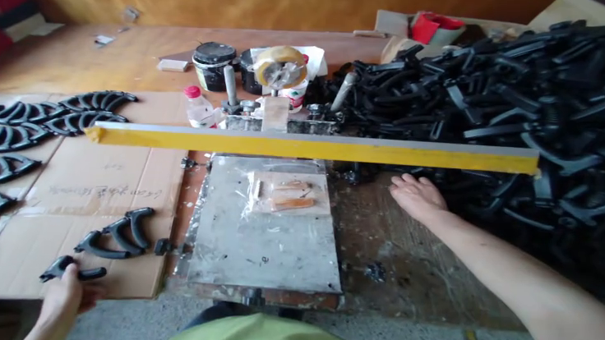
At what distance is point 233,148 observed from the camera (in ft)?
0.471

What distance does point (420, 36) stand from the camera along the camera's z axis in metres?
0.761

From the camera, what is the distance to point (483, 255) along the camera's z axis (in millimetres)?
399

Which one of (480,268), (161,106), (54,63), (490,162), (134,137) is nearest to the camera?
(134,137)

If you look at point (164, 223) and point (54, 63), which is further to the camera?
point (54, 63)

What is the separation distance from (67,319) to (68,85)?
877 mm

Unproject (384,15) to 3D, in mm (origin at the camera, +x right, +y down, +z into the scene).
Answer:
(258, -658, 796)

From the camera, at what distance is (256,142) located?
144 mm

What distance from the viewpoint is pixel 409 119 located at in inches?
22.96

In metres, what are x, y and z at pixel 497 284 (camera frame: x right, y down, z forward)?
(0.216, 0.168, 0.376)

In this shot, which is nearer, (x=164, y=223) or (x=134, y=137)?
(x=134, y=137)

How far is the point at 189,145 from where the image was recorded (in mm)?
140

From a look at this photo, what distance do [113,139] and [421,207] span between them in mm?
516

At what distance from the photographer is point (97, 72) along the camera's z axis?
0.748 metres

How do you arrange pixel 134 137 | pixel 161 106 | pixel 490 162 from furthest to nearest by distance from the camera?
1. pixel 161 106
2. pixel 490 162
3. pixel 134 137

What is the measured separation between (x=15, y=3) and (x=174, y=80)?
82.9 cm

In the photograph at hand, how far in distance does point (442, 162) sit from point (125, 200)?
0.591 meters

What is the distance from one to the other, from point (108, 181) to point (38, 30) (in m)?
1.146

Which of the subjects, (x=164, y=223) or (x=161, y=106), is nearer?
(x=164, y=223)

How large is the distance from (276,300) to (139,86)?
872mm

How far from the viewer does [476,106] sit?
0.566m

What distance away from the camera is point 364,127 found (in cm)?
72.0

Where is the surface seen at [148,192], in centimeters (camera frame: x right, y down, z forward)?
(-34.7, 6.8, 53.6)
